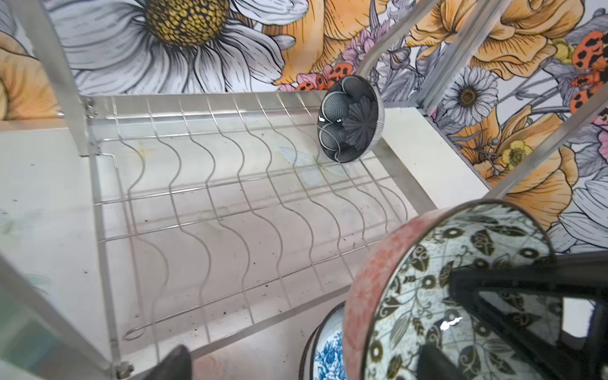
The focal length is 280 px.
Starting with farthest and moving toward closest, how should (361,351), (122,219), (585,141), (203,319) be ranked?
(585,141) → (122,219) → (203,319) → (361,351)

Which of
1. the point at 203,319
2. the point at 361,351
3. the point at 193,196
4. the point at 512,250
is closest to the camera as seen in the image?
the point at 361,351

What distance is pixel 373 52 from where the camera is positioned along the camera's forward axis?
16.36 inches

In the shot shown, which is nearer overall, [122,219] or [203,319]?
[203,319]

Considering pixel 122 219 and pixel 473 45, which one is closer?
pixel 122 219

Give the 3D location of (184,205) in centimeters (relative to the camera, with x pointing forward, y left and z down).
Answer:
(29.8, 12.8, 1.6)

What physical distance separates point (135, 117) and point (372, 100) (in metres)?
0.31

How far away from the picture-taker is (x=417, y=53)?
2.021 ft

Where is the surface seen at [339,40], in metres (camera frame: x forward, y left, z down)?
(0.501, -0.061, -0.244)

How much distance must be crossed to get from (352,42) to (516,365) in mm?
506

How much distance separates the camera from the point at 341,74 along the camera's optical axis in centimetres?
56.3

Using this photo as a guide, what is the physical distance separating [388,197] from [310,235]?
14.0cm

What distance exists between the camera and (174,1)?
0.36 m

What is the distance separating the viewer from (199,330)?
234 millimetres

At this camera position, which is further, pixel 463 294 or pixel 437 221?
pixel 463 294

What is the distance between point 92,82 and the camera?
0.38 m

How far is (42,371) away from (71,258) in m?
0.18

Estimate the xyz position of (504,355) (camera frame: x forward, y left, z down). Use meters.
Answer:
(0.144, -0.107, 0.082)

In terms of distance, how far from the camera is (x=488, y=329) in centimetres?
15.0

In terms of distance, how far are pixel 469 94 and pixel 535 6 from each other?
0.566 ft

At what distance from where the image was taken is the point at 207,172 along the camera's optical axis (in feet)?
1.09

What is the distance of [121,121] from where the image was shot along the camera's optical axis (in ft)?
1.12

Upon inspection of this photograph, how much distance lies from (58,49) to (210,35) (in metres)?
0.19
